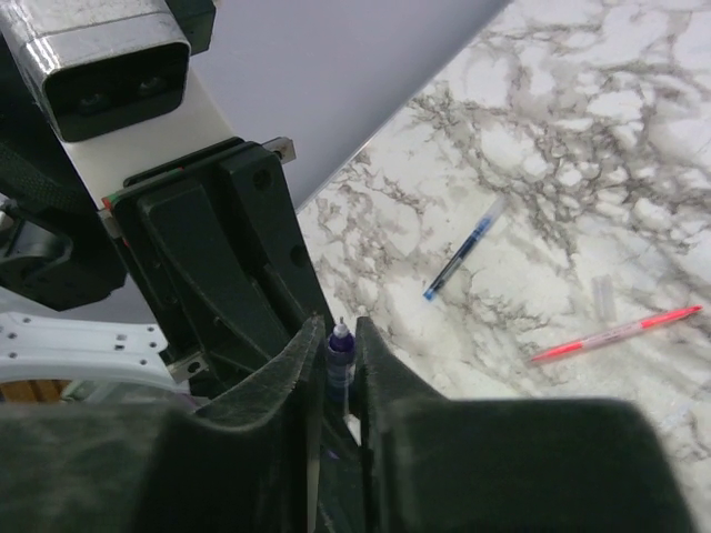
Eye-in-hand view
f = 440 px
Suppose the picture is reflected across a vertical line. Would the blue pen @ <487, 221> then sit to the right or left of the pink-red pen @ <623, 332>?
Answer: right
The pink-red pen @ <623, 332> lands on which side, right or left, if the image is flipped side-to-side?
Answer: left
